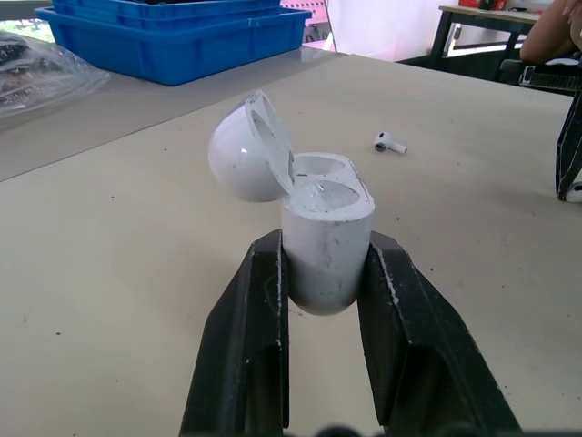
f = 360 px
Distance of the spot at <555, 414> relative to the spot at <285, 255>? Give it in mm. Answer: 126
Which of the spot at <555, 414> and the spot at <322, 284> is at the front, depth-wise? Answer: spot at <322, 284>
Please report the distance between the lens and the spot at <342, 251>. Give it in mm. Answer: 73
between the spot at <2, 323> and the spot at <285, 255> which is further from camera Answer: spot at <2, 323>
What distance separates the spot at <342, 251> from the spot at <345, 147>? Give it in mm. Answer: 243
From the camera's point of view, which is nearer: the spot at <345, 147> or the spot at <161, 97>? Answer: spot at <345, 147>
